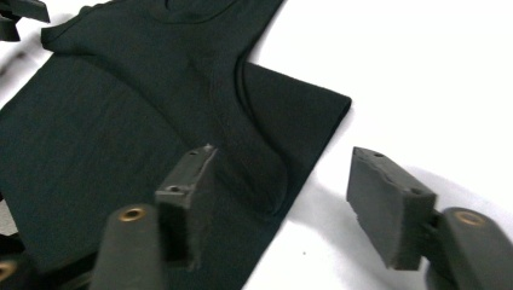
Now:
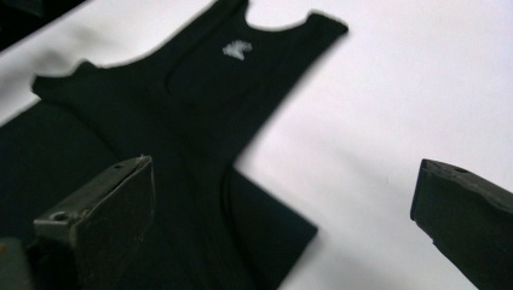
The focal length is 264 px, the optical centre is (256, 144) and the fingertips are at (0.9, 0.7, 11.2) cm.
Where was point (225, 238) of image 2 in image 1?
[245, 127]
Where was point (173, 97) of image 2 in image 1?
[174, 11]
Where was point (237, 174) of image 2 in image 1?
[252, 65]
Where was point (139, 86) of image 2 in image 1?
[139, 10]
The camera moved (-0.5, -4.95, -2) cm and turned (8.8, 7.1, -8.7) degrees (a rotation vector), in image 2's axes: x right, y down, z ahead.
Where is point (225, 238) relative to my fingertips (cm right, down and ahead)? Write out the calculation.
Same point in image 1: (245, 127)
Lens distortion: small
With the camera's turn undone = (245, 127) rotated by (-8.8, -7.1, 8.7) degrees = (212, 164)
Shift in y = 164 - 238 = -74 px
Pixels from centre = 164 - 144 = 20 px
Depth = (focal length * move down - pixels from centre * move ahead) / shift = (264 * (-4.95) - 20 * (-2)) / (-74) = (-1306.8 - (-40)) / (-74) = -1266.8 / (-74) = 17.1 cm
Right of the camera = (x - centre x) * depth / focal length = (225 - 256) * 17.1 / 264 = -2.0 cm
Down from the camera = (y - centre y) * depth / focal length = (238 - 144) * 17.1 / 264 = 6.1 cm
Offset = (right, down, depth) - fingertips = (-2.0, 6.1, 17.1) - (0.9, 0.7, 11.2) = (-2.9, 5.4, 5.9) cm
Between the fingers? no
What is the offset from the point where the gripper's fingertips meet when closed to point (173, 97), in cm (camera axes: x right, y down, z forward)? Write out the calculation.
Same point in image 1: (174, 11)
Lens distortion: small
With the camera's turn undone = (174, 11) rotated by (-8.8, -7.1, 8.7) degrees = (161, 41)
Shift in y = 41 - 97 = -56 px
Pixels from centre = 41 - 144 = -103 px
Depth = (focal length * move down - pixels from centre * move ahead) / shift = (264 * (-4.95) - (-103) * (-2)) / (-56) = (-1306.8 - 206) / (-56) = -1512.8 / (-56) = 27.0 cm
Right of the camera = (x - centre x) * depth / focal length = (173 - 256) * 27.0 / 264 = -8.5 cm
Down from the camera = (y - centre y) * depth / focal length = (97 - 144) * 27.0 / 264 = -4.8 cm
Offset = (right, down, depth) - fingertips = (-8.5, -4.8, 27.0) - (0.9, 0.7, 11.2) = (-9.4, -5.5, 15.8) cm
Between the fingers? no
